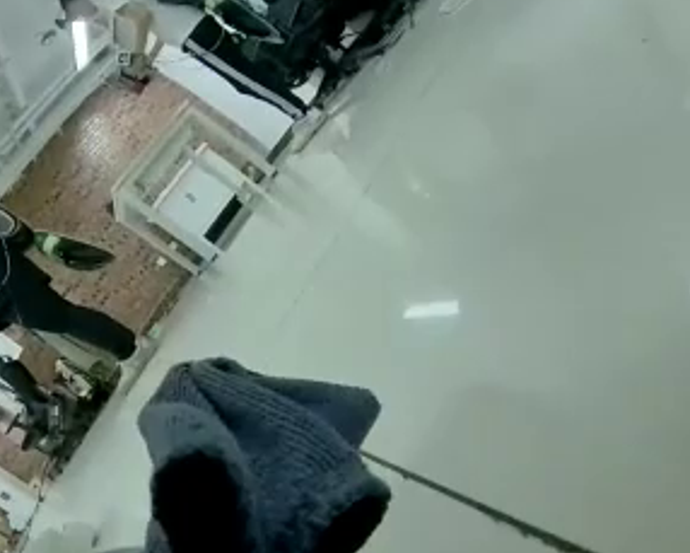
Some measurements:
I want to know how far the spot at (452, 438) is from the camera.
5.6 in, roughly.
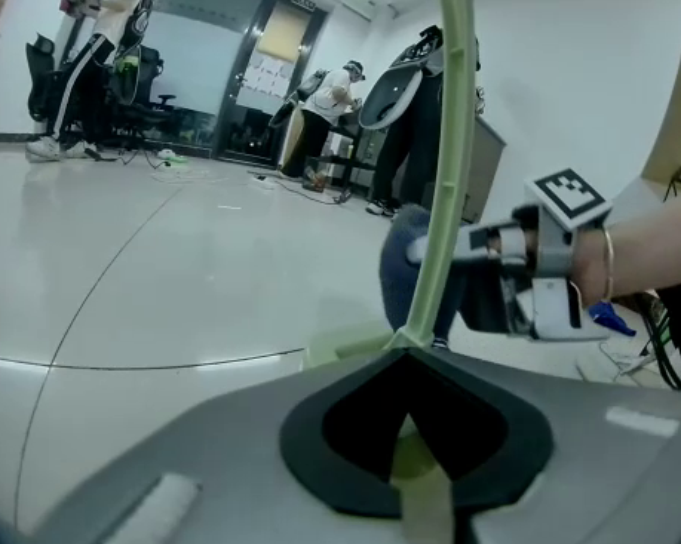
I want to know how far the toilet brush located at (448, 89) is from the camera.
3.0 in, roughly.
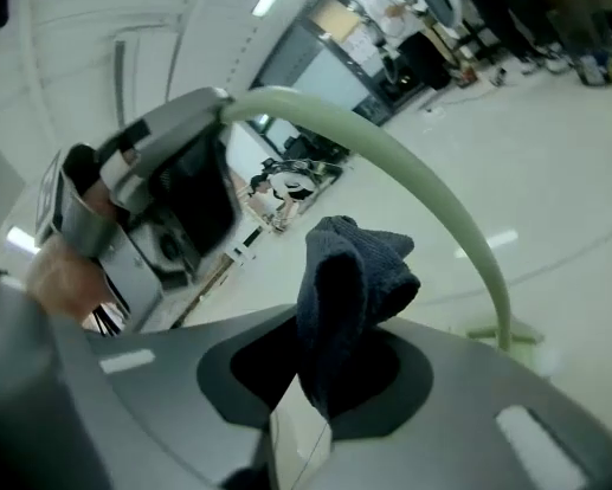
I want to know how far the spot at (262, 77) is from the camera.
110.9 in, roughly.
